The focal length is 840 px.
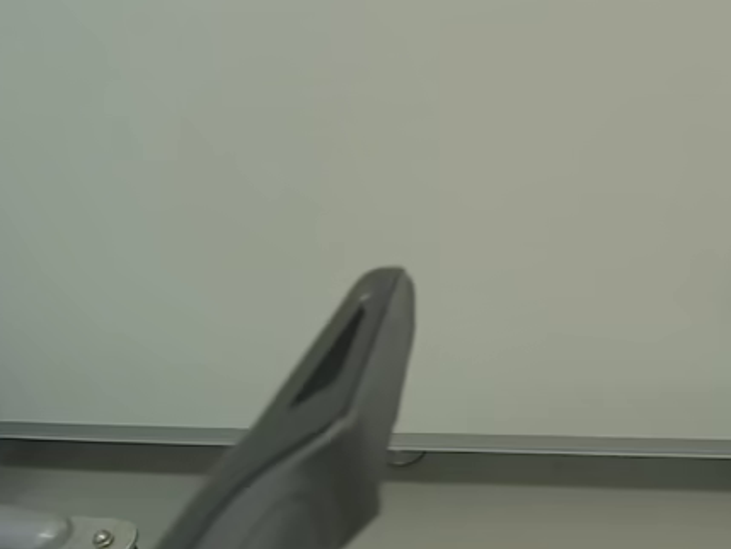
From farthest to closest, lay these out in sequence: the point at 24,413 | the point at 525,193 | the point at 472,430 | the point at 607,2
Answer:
the point at 24,413 → the point at 472,430 → the point at 525,193 → the point at 607,2

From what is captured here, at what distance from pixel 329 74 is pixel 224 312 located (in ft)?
0.77

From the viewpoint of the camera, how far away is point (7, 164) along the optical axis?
0.69m

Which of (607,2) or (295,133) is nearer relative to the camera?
(607,2)

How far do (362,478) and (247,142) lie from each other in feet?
1.78

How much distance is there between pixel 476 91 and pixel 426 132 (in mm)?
47

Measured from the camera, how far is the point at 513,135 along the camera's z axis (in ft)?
1.80

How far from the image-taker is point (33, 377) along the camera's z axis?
0.82 m

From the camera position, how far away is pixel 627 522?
68.8cm

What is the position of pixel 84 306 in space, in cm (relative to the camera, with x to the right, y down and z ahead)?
(-22.5, 2.5, 75.3)

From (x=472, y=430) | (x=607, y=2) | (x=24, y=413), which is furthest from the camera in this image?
(x=24, y=413)

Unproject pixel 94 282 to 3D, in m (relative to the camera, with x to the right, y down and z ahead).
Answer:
(-0.213, 0.005, 0.736)

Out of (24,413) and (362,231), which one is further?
(24,413)

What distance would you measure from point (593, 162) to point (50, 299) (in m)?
0.47

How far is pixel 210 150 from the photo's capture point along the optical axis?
63.1 cm

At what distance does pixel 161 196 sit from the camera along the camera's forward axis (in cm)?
66.6

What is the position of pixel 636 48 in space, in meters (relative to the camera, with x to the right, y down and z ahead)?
(0.167, -0.141, 0.493)

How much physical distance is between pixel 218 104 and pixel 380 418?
537 millimetres

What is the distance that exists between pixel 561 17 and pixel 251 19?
0.20 meters

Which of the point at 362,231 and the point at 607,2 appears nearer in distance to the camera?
the point at 607,2

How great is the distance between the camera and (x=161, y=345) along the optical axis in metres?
0.75

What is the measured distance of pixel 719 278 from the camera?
560 mm

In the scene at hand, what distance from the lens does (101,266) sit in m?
0.72
